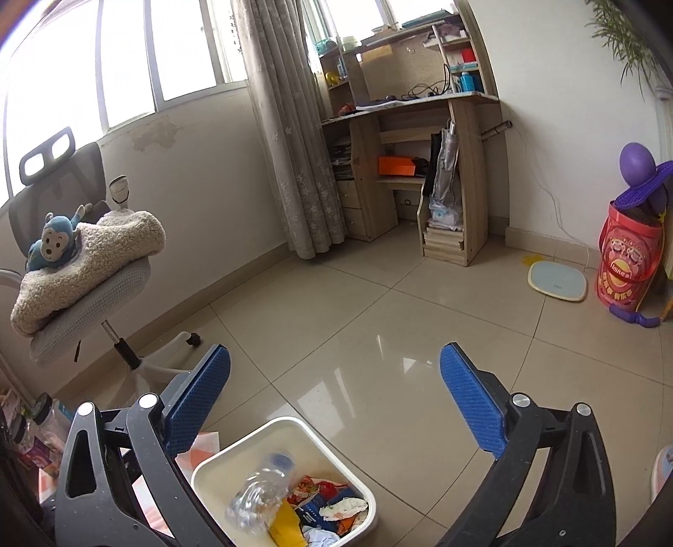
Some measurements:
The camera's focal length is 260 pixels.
How far are the point at (162, 241) and the point at (367, 431) from each other, in centimetres? Just the number.
72
What distance separates the point at (507, 213) from the camera, in centimetres? Just the number.
107
distance from camera to the point at (216, 477), in centimetres? Just the number.
29
